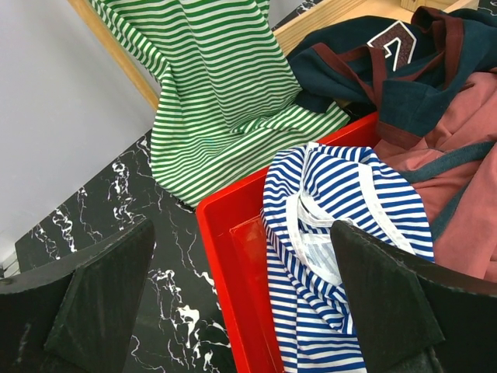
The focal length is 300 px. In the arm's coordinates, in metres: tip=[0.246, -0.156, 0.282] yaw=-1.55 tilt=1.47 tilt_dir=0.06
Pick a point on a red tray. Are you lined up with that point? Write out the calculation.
Red tray: pixel (228, 215)
Spot straight below the gripper: (317, 319)
Gap right in the image: about -0.113 m
Gap up in the image: about 0.151 m
Image right, in the arm's axes = (cos(yaw), sin(yaw)) = (cos(-1.55), sin(-1.55)) = (0.021, -1.000)
Image up, in the arm's axes = (-sin(yaw), cos(yaw)) = (1.000, 0.021)
Move = gap right * image right + gap up * image up = -0.113 * (0.021, -1.000) + 0.151 * (1.000, 0.021) = (0.149, 0.116) m
New position = tip + move = (0.246, -0.156) + (0.149, 0.116) = (0.395, -0.040) m
Distance to move = sqrt(0.149^2 + 0.116^2) = 0.189 m
Lined up (within 0.02 m)? 0.189 >= 0.02, so no
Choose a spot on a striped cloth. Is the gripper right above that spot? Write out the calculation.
Striped cloth: pixel (227, 116)
Spot straight below the gripper: (317, 319)
Gap right in the image: about -0.103 m
Gap up in the image: about 0.307 m
Image right, in the arm's axes = (cos(yaw), sin(yaw)) = (cos(-1.55), sin(-1.55)) = (0.021, -1.000)
Image up, in the arm's axes = (-sin(yaw), cos(yaw)) = (1.000, 0.021)
Move = gap right * image right + gap up * image up = -0.103 * (0.021, -1.000) + 0.307 * (1.000, 0.021) = (0.305, 0.109) m
New position = tip + move = (0.246, -0.156) + (0.305, 0.109) = (0.551, -0.047) m
Distance to move = sqrt(0.305^2 + 0.109^2) = 0.324 m
Lined up (within 0.02 m)? 0.324 >= 0.02, so no
